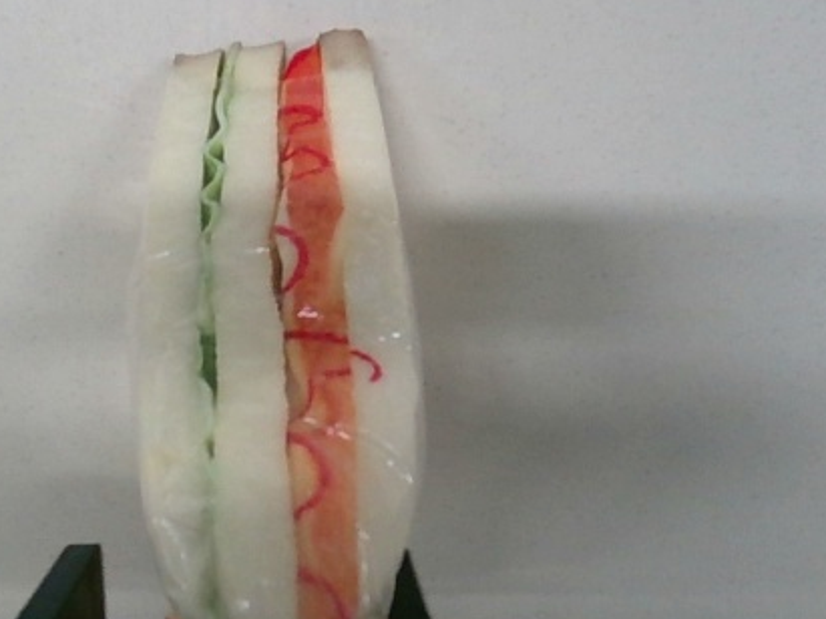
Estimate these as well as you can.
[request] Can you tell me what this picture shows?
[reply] It shows a sandwich with white bread and green and red-orange fillings, wrapped in clear plastic, against a pale surface.
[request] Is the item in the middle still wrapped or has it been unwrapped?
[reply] Still wrapped in clear plastic
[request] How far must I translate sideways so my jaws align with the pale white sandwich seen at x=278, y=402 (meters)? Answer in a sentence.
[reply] For the fingers to line up with the pale white sandwich seen at x=278, y=402, the hand should shift 0.009m to the right.
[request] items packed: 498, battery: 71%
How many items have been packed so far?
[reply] 498 items
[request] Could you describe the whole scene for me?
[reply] A plastic-wrapped sandwich on white bread is seen edge-on, with a thin green layer on one side and a thick red-orange layer on the other. The background is a plain, light grey surface with a soft shadow to the right. Dark tips, probably from the gripper, poke in at the bottom edge.
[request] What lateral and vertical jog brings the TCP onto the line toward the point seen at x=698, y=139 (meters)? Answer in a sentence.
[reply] Depth aside, aligning with the point seen at x=698, y=139 needs a move of 0.111m to the right and 0.093m up.
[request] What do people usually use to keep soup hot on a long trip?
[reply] A thermos flask
